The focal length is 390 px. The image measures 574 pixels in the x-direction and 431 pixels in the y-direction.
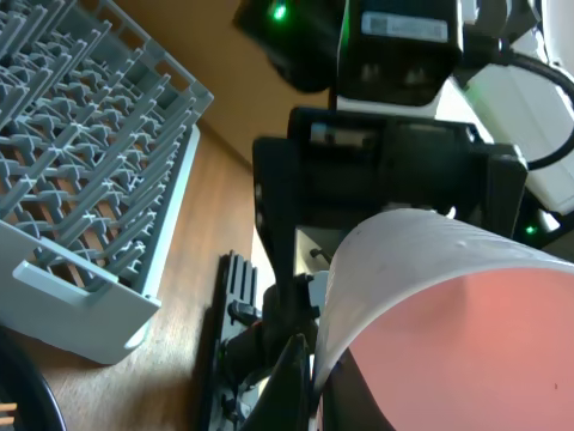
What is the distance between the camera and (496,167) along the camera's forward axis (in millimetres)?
175

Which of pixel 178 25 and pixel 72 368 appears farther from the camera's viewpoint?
pixel 178 25

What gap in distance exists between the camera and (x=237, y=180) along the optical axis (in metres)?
0.832

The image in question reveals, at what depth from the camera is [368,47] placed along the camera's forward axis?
0.150 metres

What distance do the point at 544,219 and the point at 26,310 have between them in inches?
17.96

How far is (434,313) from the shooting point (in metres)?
0.133

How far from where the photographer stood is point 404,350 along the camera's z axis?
13.3 centimetres

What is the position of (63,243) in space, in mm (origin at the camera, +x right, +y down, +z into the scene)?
(-218, 28, 400)

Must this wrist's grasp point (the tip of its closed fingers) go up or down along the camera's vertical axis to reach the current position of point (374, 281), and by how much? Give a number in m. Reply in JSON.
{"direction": "up", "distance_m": 0.019}

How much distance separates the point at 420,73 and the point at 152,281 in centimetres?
38.1

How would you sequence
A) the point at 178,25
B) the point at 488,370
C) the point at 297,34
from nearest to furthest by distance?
the point at 488,370, the point at 297,34, the point at 178,25

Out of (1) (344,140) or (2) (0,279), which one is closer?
(1) (344,140)

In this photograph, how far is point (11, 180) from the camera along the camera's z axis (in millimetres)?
421

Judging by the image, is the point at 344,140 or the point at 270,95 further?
the point at 270,95

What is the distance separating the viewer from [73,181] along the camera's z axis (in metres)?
0.473

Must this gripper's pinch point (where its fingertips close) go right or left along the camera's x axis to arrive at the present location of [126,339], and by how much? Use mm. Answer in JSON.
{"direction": "left", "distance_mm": 156}

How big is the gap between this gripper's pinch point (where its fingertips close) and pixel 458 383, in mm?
67

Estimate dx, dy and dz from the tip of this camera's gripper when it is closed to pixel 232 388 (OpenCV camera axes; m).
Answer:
(-0.069, 0.166, 0.359)

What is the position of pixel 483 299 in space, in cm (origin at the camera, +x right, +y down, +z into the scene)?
(6.7, 2.9, 12.6)

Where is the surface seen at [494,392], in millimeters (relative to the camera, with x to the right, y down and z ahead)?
(70, 59, 124)

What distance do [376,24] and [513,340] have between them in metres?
0.122

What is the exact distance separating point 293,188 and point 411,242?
0.276 ft

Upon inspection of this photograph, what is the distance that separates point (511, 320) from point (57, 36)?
2.269 feet

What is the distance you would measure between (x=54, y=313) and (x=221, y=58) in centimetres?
57.4

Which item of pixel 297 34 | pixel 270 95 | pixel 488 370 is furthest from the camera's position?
pixel 270 95

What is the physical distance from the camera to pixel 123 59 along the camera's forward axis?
646 millimetres

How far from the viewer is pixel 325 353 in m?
0.078
